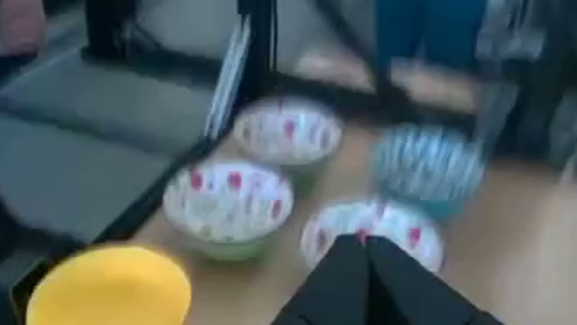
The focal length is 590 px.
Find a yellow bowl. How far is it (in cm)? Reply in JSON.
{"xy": [109, 304], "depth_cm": 47.1}
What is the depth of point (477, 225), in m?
0.590
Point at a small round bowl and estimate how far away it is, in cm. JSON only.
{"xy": [227, 199], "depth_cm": 57.6}
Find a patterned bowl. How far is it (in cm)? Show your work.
Pixel: (367, 216)
Edges: (304, 231), (440, 237)
Size in the image = √((440 - 304)² + (237 - 231)²) = 136 px
Physical size ≈ 12.0 cm
Depth = focal length × physical size / size in the image = 590 × 12.0 / 136 = 52.1 cm
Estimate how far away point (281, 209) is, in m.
0.551
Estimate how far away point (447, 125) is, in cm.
75.0
